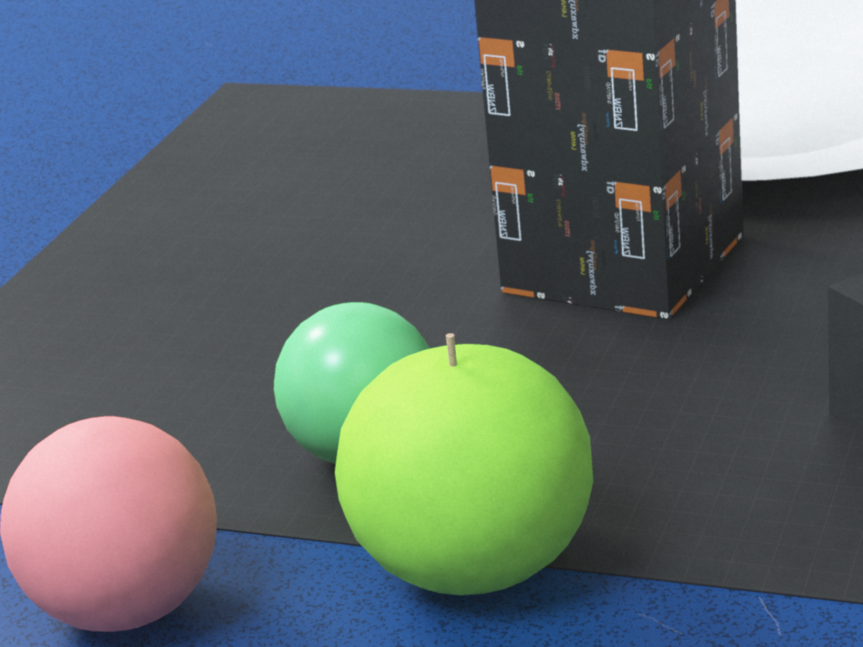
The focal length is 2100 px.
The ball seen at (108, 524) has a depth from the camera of 24.5 in.
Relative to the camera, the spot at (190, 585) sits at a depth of 25.5 in.
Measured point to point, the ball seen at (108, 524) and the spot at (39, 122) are 18.8 in apart.
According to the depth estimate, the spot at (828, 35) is 40.9 in from the camera.
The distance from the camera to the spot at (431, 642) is 25.2 in.
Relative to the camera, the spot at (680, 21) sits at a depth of 30.4 in.
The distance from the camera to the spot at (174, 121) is 41.1 in.
